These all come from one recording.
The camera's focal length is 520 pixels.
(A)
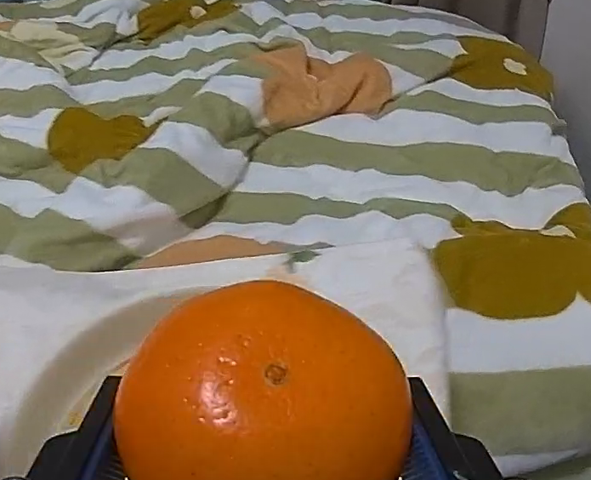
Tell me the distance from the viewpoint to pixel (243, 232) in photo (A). 23 inches
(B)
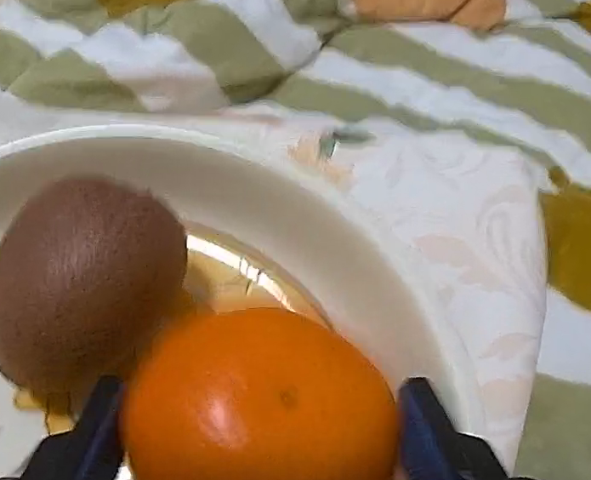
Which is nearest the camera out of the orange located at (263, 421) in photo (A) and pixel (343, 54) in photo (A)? the orange located at (263, 421) in photo (A)
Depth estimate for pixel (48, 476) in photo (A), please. 3 inches
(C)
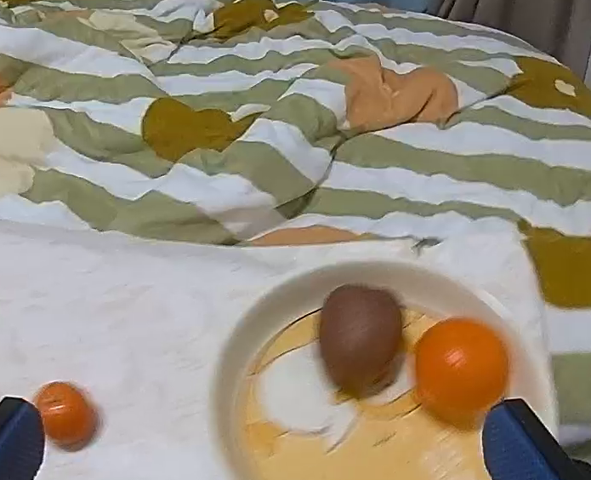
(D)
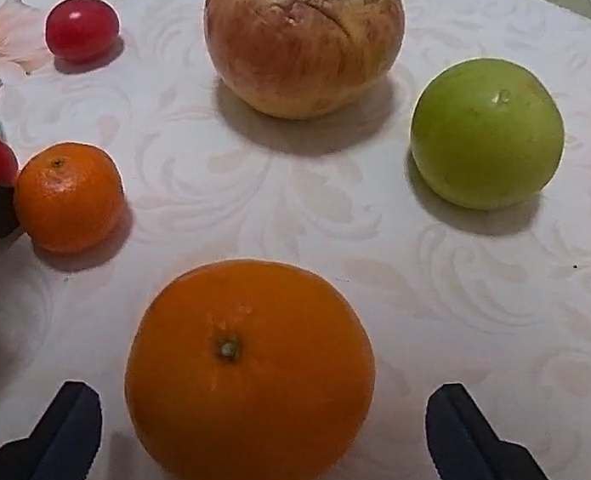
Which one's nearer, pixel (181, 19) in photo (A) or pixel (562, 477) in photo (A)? pixel (562, 477) in photo (A)
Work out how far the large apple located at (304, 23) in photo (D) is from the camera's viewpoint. 6 inches
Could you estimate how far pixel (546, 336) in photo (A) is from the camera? 16 inches
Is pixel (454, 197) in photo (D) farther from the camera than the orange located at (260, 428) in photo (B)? yes
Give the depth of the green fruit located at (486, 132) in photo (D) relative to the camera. 6 inches
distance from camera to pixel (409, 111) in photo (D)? 8 inches
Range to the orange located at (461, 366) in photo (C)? 11 inches
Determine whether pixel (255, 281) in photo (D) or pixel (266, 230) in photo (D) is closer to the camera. pixel (255, 281) in photo (D)
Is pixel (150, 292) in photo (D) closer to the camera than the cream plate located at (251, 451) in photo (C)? yes
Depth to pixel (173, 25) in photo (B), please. 18 inches
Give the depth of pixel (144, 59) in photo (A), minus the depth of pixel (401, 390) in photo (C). 24 inches
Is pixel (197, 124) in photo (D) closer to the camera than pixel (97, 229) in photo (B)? no
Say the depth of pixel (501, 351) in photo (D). 6 inches
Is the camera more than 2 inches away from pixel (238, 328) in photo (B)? yes
